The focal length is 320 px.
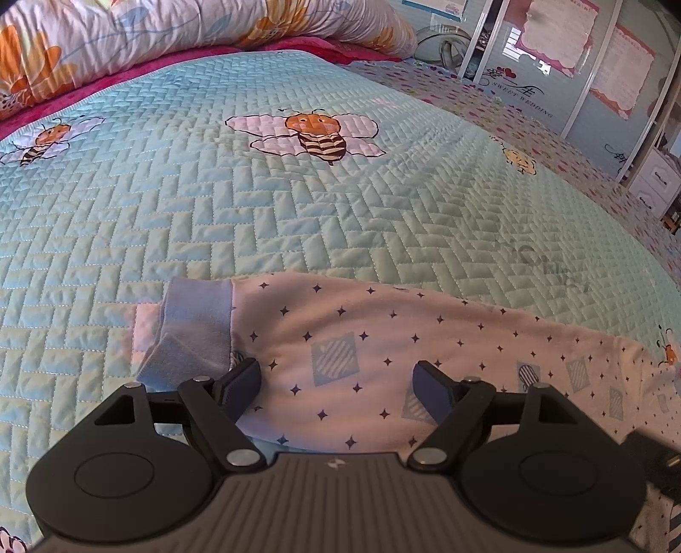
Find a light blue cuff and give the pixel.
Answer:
(196,323)

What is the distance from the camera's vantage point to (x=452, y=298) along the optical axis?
0.202 metres

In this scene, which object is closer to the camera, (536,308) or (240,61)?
(536,308)

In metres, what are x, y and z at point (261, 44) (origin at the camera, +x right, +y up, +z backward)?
(-0.165, 0.557, -0.550)

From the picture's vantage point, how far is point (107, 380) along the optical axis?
0.123 meters

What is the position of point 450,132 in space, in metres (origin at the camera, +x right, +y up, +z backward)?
(0.192, 0.259, -0.452)

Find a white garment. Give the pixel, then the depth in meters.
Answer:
(383,340), 0.174 meters

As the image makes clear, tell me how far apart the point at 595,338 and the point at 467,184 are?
0.730 ft

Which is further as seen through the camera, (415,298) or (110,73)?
(110,73)

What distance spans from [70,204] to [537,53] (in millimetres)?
2297

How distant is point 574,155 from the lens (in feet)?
2.617

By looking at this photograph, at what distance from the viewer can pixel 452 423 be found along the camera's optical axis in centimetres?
7.4

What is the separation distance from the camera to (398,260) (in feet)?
0.715

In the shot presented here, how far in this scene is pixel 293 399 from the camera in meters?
0.144

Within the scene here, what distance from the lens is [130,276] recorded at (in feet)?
0.539

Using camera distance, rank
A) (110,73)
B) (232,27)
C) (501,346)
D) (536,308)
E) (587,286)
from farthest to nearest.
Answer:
(232,27), (110,73), (587,286), (536,308), (501,346)

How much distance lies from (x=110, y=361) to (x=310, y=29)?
0.821 metres

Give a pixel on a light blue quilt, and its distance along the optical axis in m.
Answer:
(212,204), 0.216 m

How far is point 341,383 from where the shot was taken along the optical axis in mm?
153

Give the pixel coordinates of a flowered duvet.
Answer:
(127,38)

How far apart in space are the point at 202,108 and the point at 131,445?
39.8 cm
